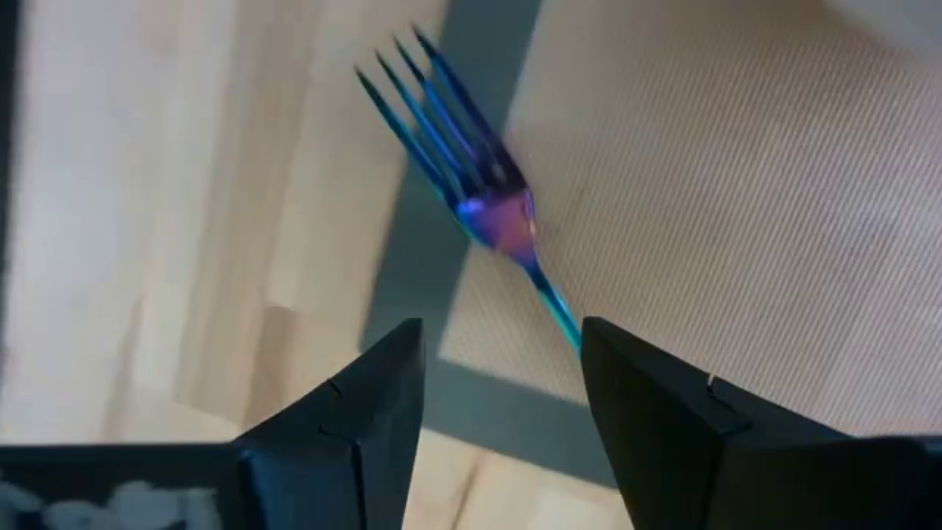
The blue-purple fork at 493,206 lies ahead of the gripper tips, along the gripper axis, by 44mm.
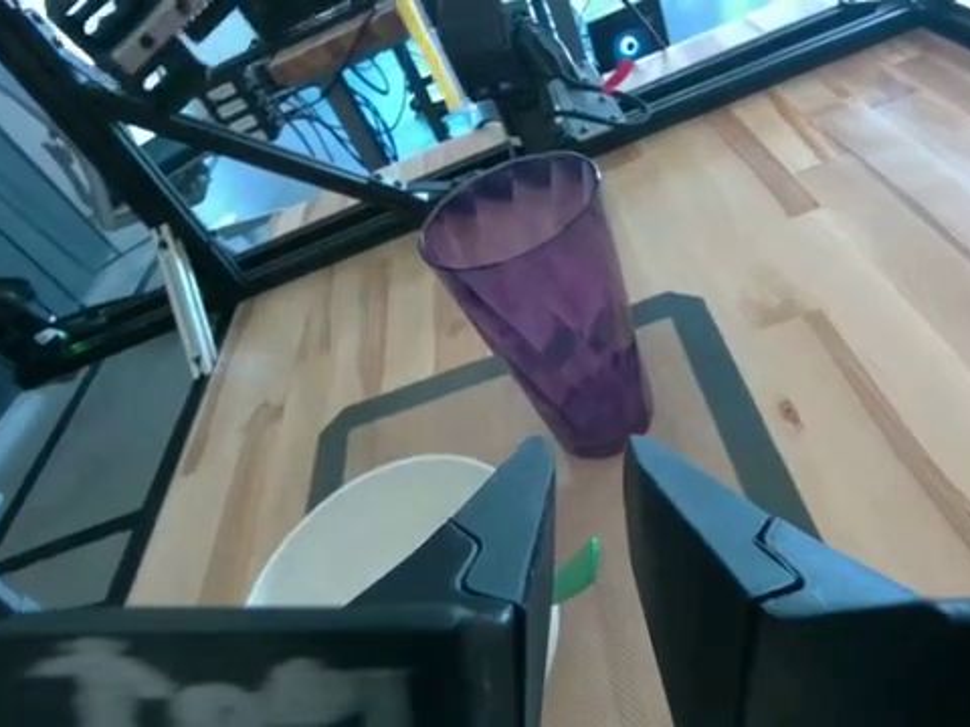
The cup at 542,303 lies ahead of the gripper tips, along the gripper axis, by 186mm.
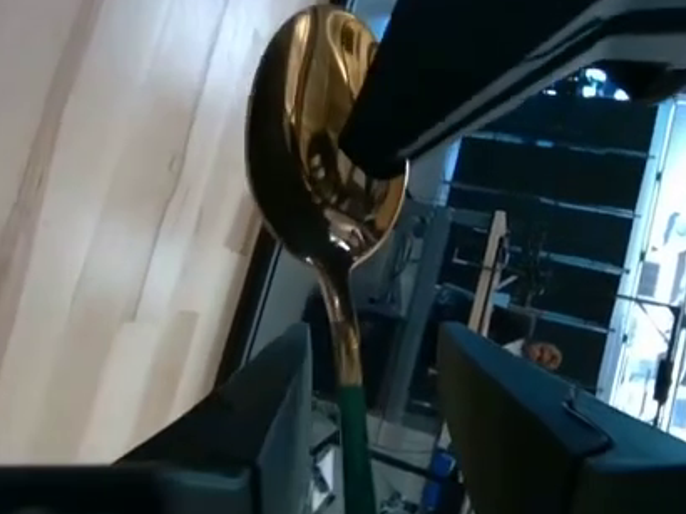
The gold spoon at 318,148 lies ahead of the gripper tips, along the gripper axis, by 8mm.
